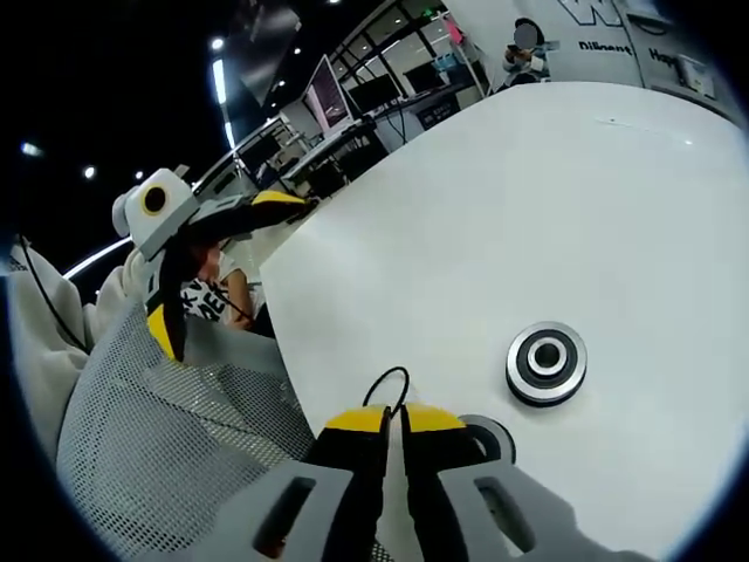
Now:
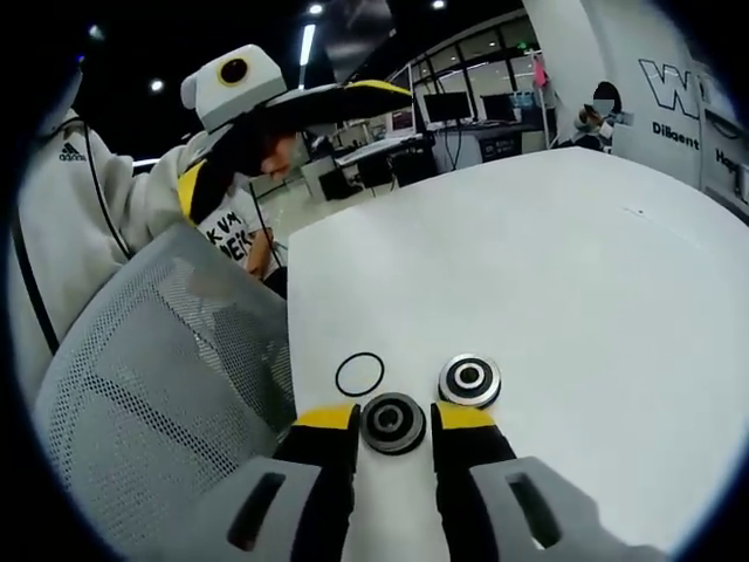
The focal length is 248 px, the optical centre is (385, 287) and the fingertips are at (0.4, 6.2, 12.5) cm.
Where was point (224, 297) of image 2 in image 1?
[213, 363]
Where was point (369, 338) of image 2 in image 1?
[387, 353]
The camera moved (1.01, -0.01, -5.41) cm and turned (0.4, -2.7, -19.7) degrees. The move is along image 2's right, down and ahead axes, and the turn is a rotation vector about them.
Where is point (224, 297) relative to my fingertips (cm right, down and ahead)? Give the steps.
In image 1: (213, 363)
Lens distortion: too large to triangulate
Estimated depth ≈ 24.5 cm
Right of the camera ≈ -18.8 cm
Down from the camera ≈ 1.2 cm
Offset = (right, down, depth) − fingertips = (-18.8, 1.2, 24.5) − (0.4, 6.2, 12.5) = (-19.2, -5.0, 12.0) cm
Is that point where the fingertips would close? no
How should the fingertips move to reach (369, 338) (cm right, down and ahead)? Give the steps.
In image 1: (387, 353)
Lens distortion: small
Corrected for the turn = (387, 353) rotated by (-0.4, 2.7, 19.7) degrees = (376, 354)
Shift in y = 354 − 338 = 16 px
Pixels from centre = 354 − 287 = 67 px
Depth = (focal length × move down − pixels from centre × move ahead) / shift = (248 × (-0.01) − 67 × (-5.41)) / 16 = (-2.48 − (-362.47)) / 16 = 359.99 / 16 = 22.5 cm
Right of the camera = (x − centre x) × depth / focal length = (369 − 385) × 22.5 / 248 = -1.5 cm
Down from the camera = (y − centre y) × depth / focal length = (338 − 287) × 22.5 / 248 = 4.6 cm
Offset = (right, down, depth) − fingertips = (-1.5, 4.6, 22.5) − (0.4, 6.2, 12.5) = (-1.9, -1.6, 10.0) cm
Is that point where the fingertips would close? no
